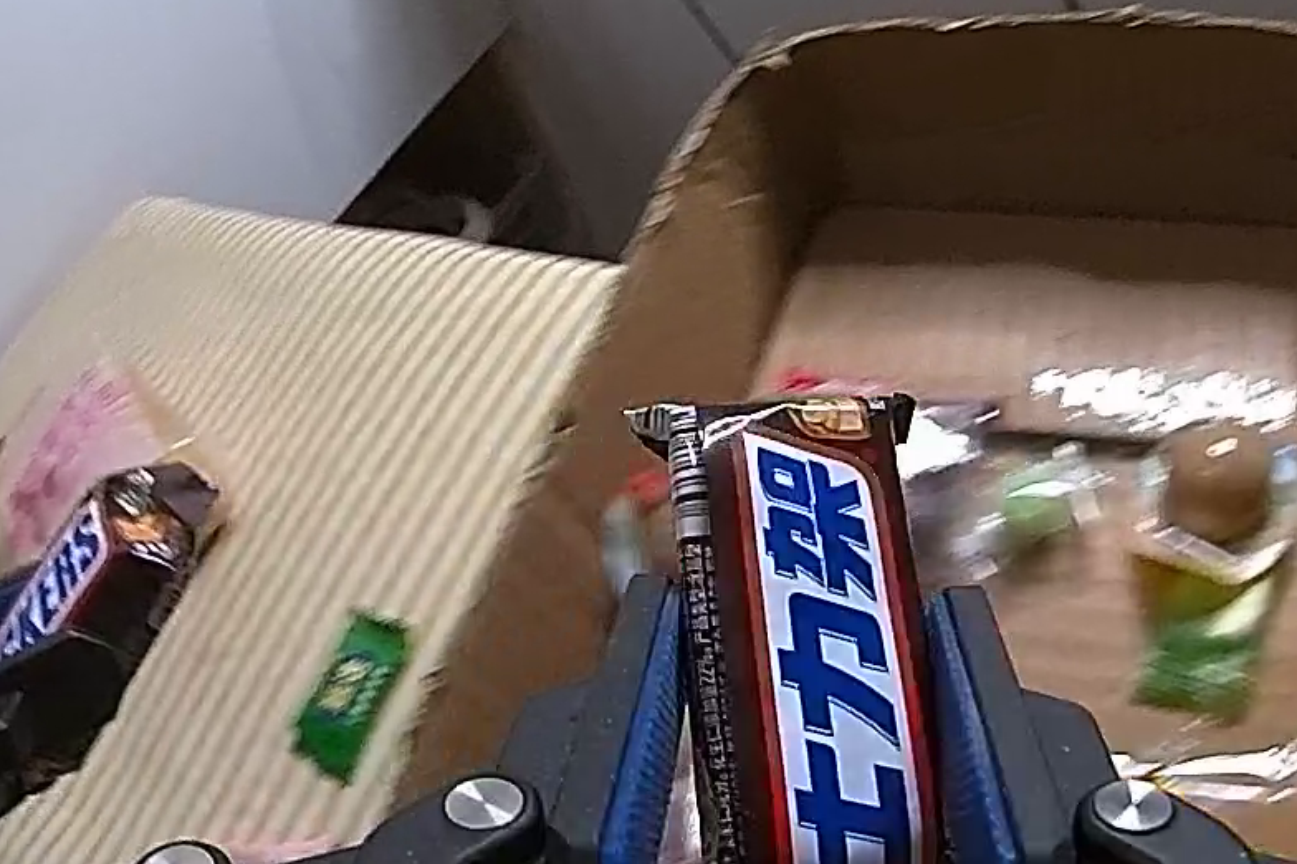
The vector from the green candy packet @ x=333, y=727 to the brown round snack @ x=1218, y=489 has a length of twenty-three centimetres.
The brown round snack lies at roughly twenty-one centimetres from the camera.
